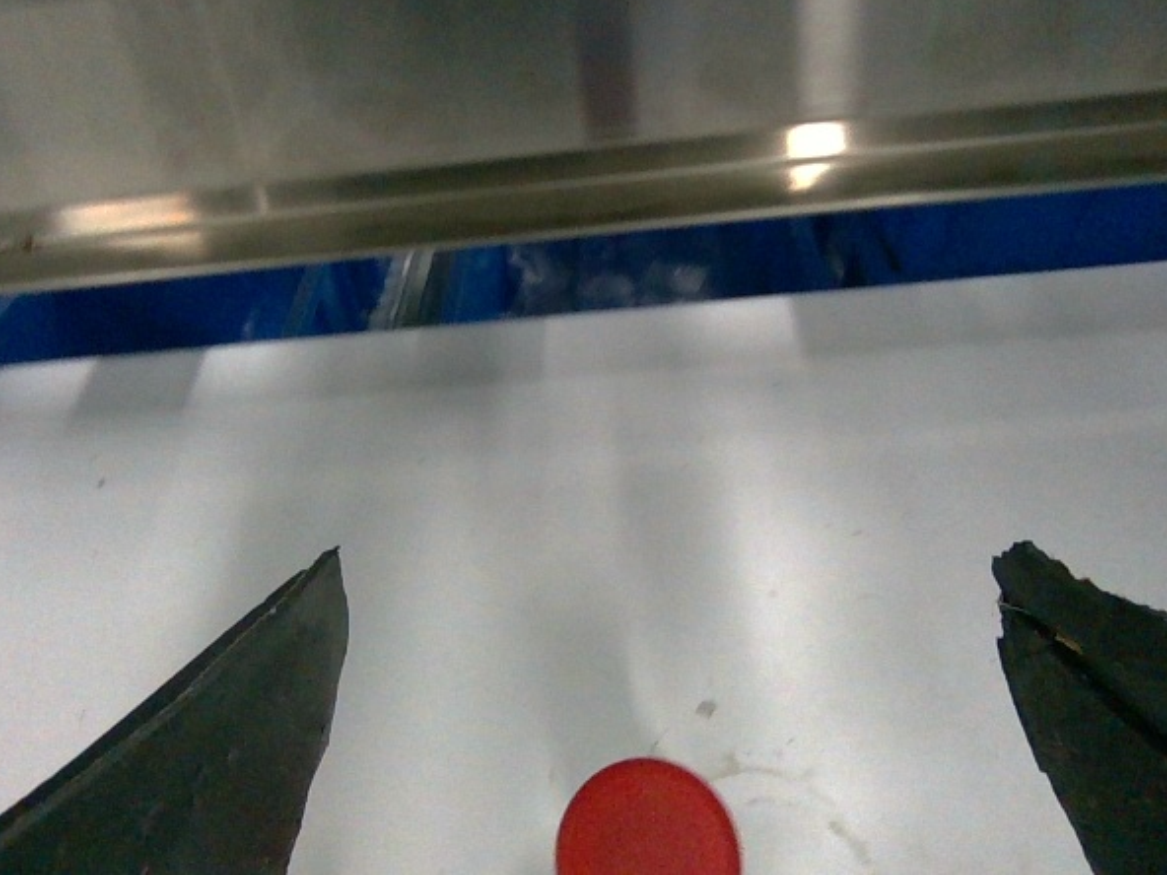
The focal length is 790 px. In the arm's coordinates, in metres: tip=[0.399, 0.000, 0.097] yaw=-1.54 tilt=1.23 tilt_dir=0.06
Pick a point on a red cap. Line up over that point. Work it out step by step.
Red cap: at (649, 822)
Going straight down, the gripper lands at: (689, 788)
Offset right in the image ≈ -0.009 m
Offset up in the image ≈ -0.006 m
Image right, in the arm's axes = (cos(yaw), sin(yaw)) = (cos(-1.54), sin(-1.54)) = (0.031, -1.000)
Image up, in the arm's axes = (-sin(yaw), cos(yaw)) = (1.000, 0.031)
Move = offset right × image right + offset up × image up = -0.009 × (0.031, -1.000) + (-0.006) × (1.000, 0.031) = (-0.006, 0.009) m
Goal = tip + move = (0.399, 0.000) + (-0.006, 0.009) = (0.393, 0.009) m
Distance to move = √((-0.006)² + 0.009²) = 0.011 m
Already lined up (within 0.02 m)? 0.011 < 0.02, so yes
